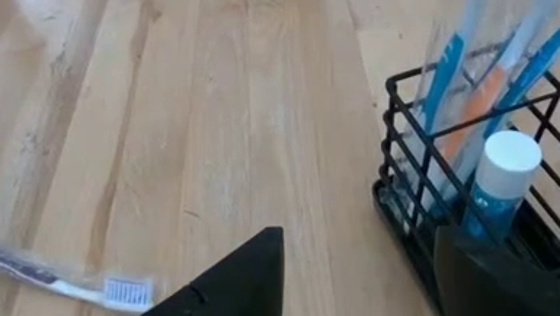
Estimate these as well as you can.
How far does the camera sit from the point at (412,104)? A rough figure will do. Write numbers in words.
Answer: two hundred thirty-four millimetres
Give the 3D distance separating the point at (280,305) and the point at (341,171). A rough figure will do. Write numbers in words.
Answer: two hundred twenty-five millimetres
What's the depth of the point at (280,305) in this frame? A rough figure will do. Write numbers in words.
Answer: ninety-seven millimetres
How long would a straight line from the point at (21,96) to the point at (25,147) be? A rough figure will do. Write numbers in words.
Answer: sixty-two millimetres
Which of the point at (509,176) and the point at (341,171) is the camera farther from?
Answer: the point at (341,171)
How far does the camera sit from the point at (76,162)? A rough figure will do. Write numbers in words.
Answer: three hundred fifty millimetres
